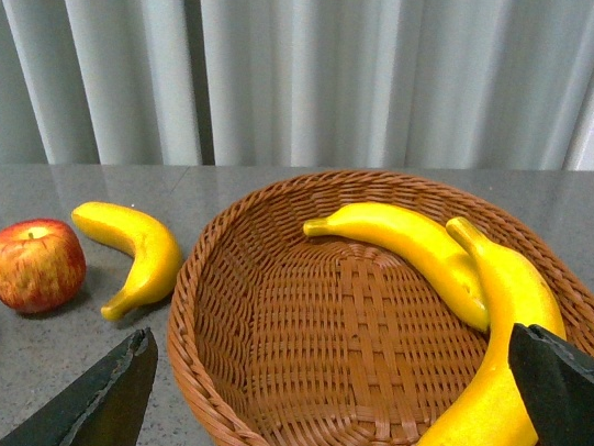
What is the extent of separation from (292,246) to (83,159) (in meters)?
0.437

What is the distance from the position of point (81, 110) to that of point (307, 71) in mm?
340

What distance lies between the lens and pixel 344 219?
402 millimetres

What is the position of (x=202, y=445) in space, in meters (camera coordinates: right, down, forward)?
(-0.054, 0.127, 0.242)

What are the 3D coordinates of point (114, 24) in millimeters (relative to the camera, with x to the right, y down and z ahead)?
(-246, -267, 588)

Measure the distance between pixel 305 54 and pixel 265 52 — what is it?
0.067 meters

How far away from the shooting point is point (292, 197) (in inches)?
16.11

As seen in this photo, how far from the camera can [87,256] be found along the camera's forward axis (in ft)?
1.360

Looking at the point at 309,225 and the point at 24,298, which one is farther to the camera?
the point at 309,225

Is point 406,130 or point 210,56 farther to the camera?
point 406,130

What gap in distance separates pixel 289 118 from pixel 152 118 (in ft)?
0.681

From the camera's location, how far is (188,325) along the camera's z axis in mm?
236

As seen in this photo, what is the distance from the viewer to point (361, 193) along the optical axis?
42.4 centimetres

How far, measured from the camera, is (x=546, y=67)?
59.6 centimetres

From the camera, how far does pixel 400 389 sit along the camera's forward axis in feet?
0.875

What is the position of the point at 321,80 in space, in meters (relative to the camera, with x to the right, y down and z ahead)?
(0.032, -0.193, 0.602)

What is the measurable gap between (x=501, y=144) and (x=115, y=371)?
67.9cm

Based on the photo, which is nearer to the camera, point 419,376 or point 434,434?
point 434,434

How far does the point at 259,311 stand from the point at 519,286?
177 millimetres

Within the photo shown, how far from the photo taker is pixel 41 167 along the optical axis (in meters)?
0.629

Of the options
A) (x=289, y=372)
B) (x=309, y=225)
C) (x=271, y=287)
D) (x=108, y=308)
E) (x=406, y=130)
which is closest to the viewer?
(x=289, y=372)

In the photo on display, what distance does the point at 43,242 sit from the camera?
0.320 metres

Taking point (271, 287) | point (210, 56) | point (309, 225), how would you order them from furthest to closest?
point (210, 56) > point (309, 225) > point (271, 287)
